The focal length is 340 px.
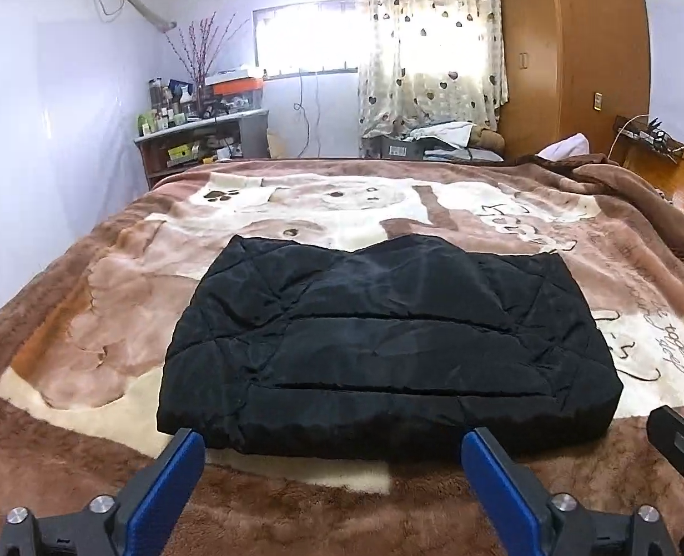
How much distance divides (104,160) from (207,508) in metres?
1.949

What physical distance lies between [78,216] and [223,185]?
3.128ft

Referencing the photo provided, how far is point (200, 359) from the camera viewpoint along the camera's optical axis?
0.345 metres

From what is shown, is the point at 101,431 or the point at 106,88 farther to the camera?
the point at 106,88

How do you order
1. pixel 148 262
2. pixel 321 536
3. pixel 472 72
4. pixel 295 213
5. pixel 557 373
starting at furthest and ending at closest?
1. pixel 472 72
2. pixel 295 213
3. pixel 148 262
4. pixel 557 373
5. pixel 321 536

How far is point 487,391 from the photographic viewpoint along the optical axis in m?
0.296

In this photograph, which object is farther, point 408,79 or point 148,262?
point 408,79

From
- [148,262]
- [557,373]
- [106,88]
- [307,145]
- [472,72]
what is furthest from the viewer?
[307,145]

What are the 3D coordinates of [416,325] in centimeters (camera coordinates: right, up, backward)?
(7.5, -4.7, -33.9)

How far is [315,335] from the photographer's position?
0.348 metres

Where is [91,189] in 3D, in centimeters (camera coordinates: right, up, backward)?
(-131.8, 54.0, -144.1)

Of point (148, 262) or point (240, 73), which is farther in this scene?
point (240, 73)

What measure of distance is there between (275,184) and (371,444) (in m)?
0.985

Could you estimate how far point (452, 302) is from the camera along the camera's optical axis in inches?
14.12

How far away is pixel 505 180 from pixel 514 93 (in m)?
0.889

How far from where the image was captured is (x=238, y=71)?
177.5cm

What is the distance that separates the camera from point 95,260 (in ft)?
2.091

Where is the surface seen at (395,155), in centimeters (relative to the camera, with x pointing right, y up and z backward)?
(29.8, 70.5, -185.3)

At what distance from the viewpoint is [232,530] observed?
0.238m

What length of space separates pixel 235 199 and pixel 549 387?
964 millimetres

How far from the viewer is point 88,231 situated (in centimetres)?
143.1

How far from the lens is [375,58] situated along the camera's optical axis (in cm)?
174.1

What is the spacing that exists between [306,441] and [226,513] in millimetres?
110
